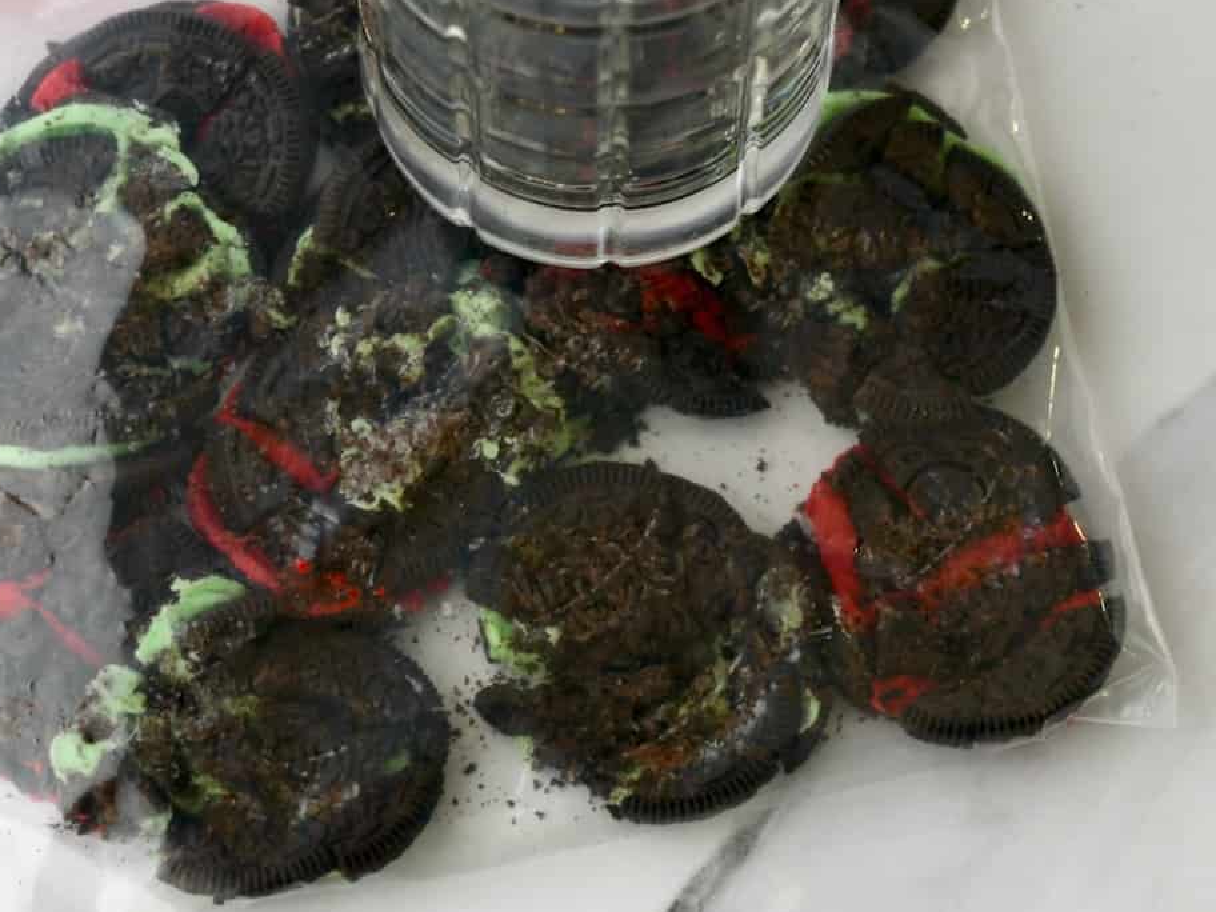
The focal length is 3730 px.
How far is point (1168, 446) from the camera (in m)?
0.550
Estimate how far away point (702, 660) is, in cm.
51.9
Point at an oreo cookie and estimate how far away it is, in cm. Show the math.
Pixel: (82, 303)
Endpoints: (47, 508), (120, 108)
Size in the image = sqrt((120 - 47)**2 + (508 - 108)**2) = 407 px
Physical size ~ 5.8 cm
Distance = focal length * physical size / size in the image = 3730 * 5.8 / 407 = 53.2 cm
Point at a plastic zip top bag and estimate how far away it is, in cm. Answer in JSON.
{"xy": [432, 415], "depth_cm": 52.4}
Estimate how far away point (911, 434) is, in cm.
52.5
